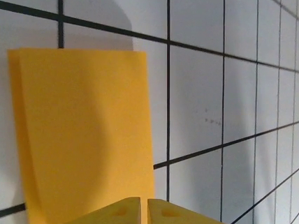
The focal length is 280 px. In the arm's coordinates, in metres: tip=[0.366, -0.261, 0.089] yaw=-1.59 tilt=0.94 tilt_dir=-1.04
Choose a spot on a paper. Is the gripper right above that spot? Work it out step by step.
Paper: at (81, 138)
Spot straight below the gripper: (31, 174)
Offset right in the picture ≈ 0.030 m
Offset up in the picture ≈ 0.017 m
Picture right, in the arm's axes = (cos(yaw), sin(yaw)) = (cos(-1.59), sin(-1.59)) = (-0.019, -1.000)
Picture up, in the arm's axes = (-sin(yaw), cos(yaw)) = (1.000, -0.019)
Move = offset right × picture right + offset up × picture up = 0.030 × (-0.019, -1.000) + 0.017 × (1.000, -0.019) = (0.016, -0.030) m
Goal = tip + move = (0.366, -0.261) + (0.016, -0.030) = (0.382, -0.291) m
Length of the move = √(0.016² + (-0.030)²) = 0.034 m
Lined up (within 0.02 m)? 0.034 ≥ 0.02, so no
